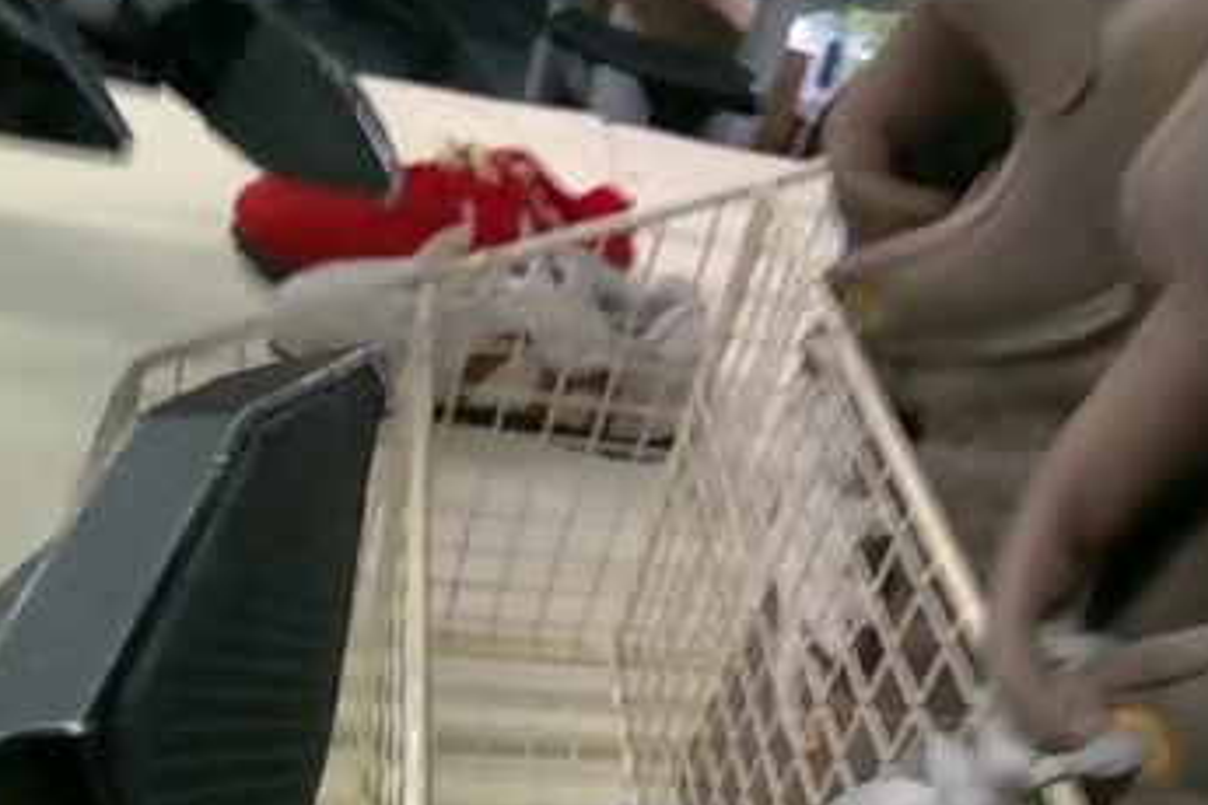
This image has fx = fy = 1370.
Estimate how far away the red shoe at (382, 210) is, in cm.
54.3
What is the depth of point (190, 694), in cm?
6.6
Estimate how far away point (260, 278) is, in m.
0.553
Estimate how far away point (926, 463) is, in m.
0.241
